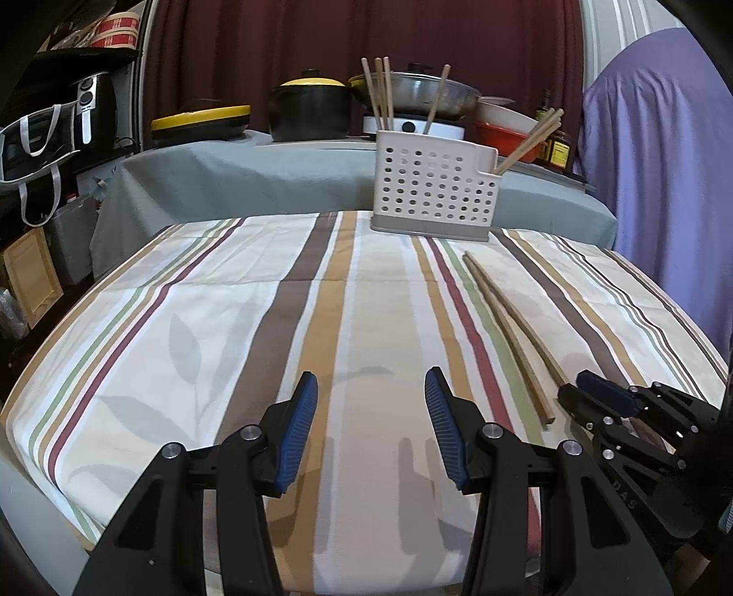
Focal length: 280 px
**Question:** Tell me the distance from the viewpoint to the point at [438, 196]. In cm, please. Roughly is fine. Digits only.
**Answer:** 36

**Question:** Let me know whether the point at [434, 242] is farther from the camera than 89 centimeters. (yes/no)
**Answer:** No.

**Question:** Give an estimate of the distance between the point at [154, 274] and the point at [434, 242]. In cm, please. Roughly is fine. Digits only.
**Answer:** 37

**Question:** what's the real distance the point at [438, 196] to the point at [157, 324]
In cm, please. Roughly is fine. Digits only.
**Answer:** 37

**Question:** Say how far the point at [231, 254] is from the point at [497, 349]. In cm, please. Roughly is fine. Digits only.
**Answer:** 31

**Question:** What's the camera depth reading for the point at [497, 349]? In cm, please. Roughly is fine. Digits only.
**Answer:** 20

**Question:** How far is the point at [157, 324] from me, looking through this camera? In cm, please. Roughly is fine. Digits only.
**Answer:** 20

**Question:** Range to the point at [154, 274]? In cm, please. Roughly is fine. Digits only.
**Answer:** 27

